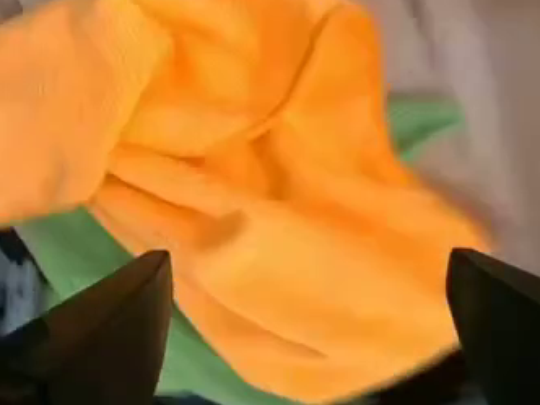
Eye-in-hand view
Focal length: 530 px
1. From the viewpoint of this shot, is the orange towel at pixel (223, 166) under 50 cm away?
yes
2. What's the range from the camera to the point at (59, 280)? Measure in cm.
31.5 cm or so.
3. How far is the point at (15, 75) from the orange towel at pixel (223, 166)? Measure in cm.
That's roughly 9.4 cm.
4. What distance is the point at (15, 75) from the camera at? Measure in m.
The depth is 0.214 m.
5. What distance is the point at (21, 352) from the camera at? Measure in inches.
The camera is 2.6 in from the point at (21, 352).
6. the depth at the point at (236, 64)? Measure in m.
0.205 m, roughly.
